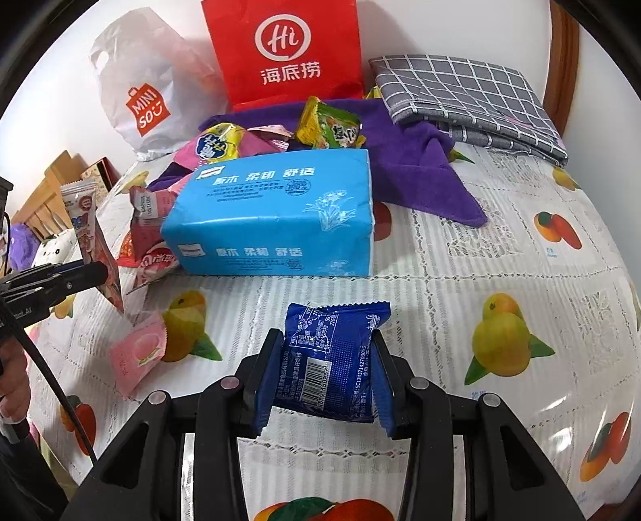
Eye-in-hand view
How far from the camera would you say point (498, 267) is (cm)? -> ~16.7 cm
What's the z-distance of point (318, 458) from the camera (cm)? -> ~10.7 cm
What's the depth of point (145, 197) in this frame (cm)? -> ~18.3 cm
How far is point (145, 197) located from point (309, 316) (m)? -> ~0.191 m
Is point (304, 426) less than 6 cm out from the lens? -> No
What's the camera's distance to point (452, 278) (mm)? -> ~169 mm
